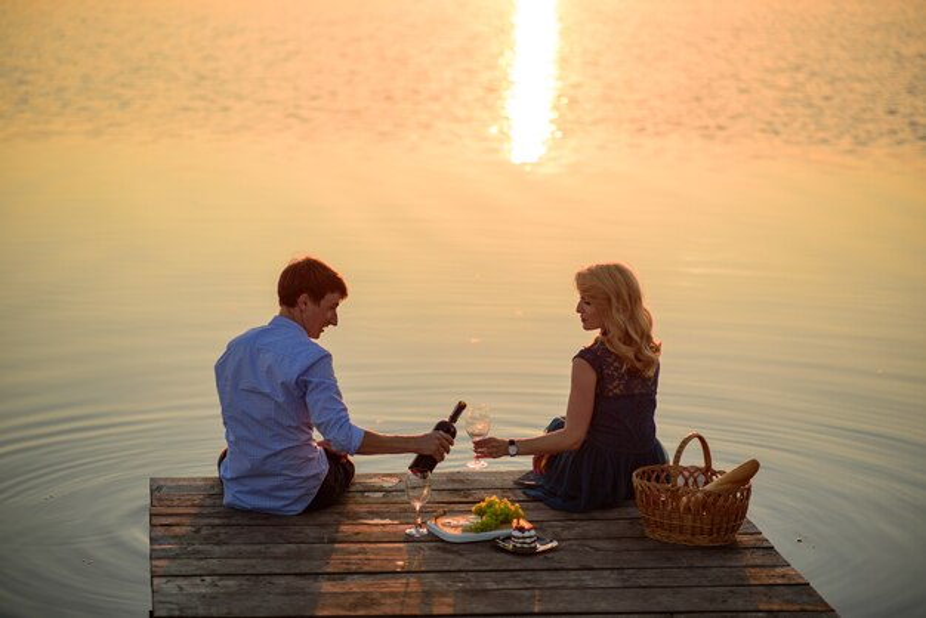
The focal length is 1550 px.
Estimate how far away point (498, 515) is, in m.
6.582
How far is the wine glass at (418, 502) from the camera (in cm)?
647.3
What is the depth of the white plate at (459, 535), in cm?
655.9
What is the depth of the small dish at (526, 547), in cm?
641.0
